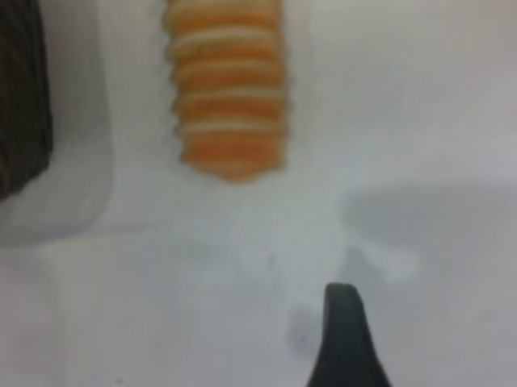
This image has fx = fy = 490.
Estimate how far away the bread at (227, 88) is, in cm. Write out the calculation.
Real size ~ 5.4 cm
Endpoints: (178, 92), (284, 85)
Size in the image = sqrt((284 - 178)**2 + (92 - 85)**2) = 106 px
Distance = focal length * real size / size in the image = 490 * 5.4 / 106 = 25.0 cm
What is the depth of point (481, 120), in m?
0.265
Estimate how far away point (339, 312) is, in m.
0.108
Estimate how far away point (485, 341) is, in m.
0.253
